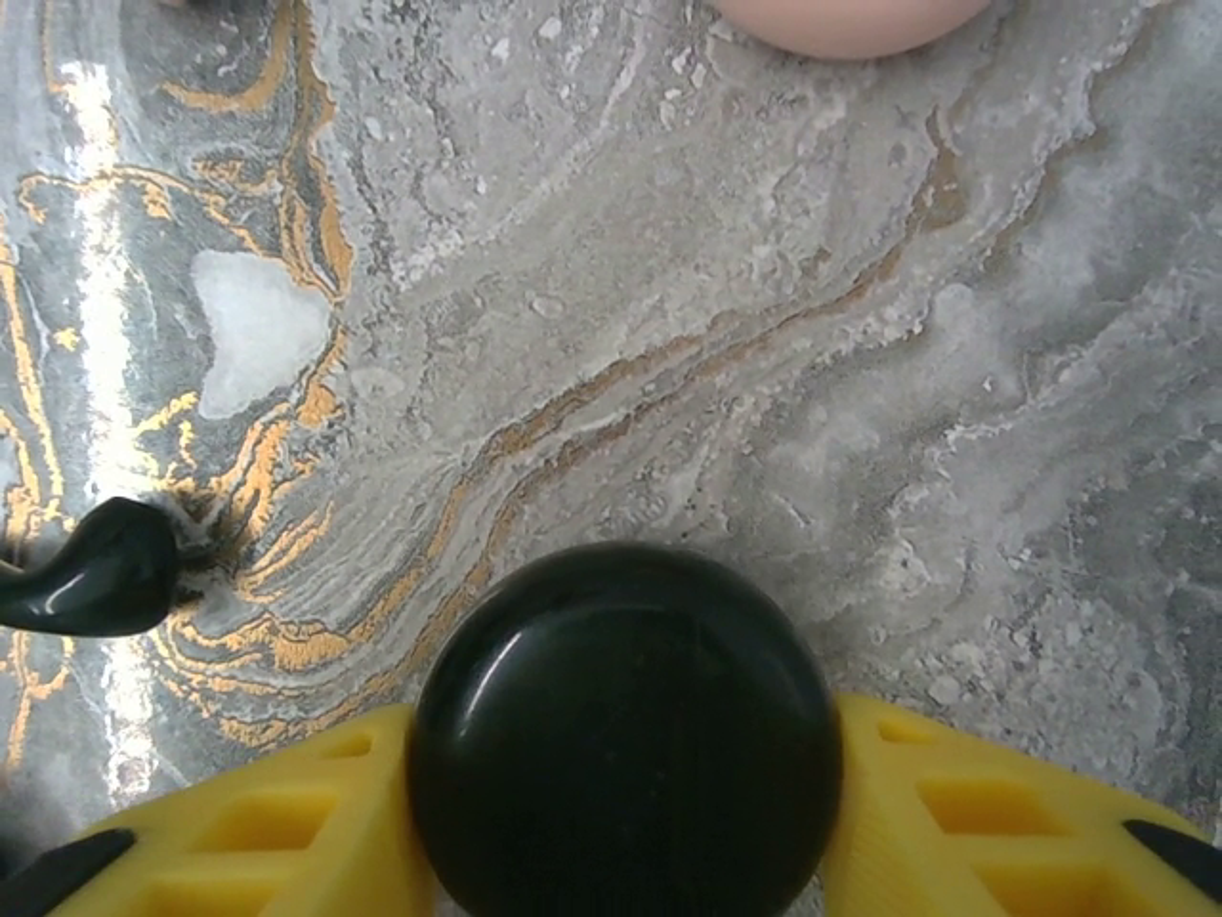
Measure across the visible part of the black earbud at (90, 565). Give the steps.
Actual size ≈ 1.4 cm
Opposite edges: (90, 512), (90, 637)
Size in pixels = 637 − 512 = 125 px
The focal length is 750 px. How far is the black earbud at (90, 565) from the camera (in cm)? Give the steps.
Distance = focal length × actual size / size in pixels = 750 × 1.4 / 125 = 8.4 cm
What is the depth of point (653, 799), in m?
0.078
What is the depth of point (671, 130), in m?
0.096
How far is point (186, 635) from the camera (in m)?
0.096
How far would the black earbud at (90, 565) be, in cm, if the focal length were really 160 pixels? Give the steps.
Distance = focal length × actual size / size in pixels = 160 × 1.4 / 125 = 1.8 cm
